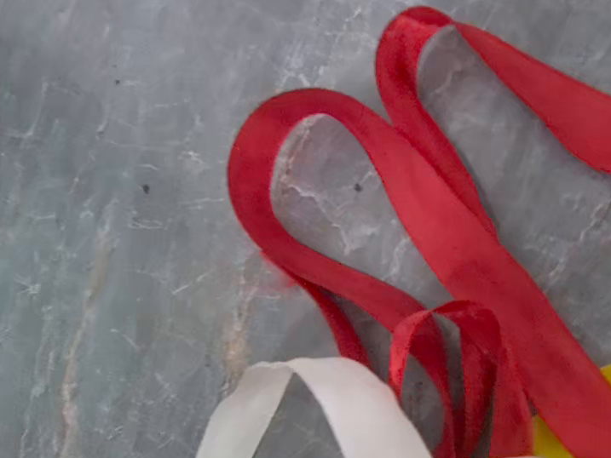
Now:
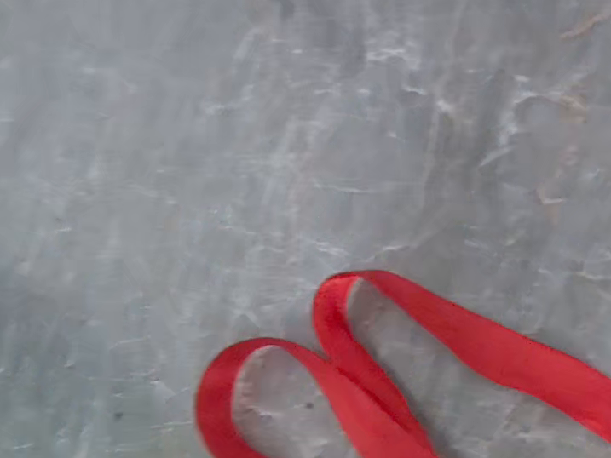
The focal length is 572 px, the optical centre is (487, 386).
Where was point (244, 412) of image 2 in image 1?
[283, 191]
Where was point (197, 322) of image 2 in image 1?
[241, 84]
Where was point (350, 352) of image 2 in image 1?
[416, 118]
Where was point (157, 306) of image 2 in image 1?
[198, 64]
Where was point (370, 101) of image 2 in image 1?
out of view
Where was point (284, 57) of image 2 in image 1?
out of view
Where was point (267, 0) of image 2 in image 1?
out of view
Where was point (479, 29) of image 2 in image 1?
out of view
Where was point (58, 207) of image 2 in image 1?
out of view
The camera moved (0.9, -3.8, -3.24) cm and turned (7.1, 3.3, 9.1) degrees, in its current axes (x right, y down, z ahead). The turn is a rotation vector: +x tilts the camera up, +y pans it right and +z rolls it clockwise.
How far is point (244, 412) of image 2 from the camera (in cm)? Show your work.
In image 1: (283, 191)
Lens distortion: small, but non-square pixels can throw off triangulation
Depth ~ 24.4 cm
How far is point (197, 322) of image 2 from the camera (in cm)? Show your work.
In image 1: (241, 84)
Lens distortion: small, but non-square pixels can throw off triangulation
Depth ~ 26.3 cm
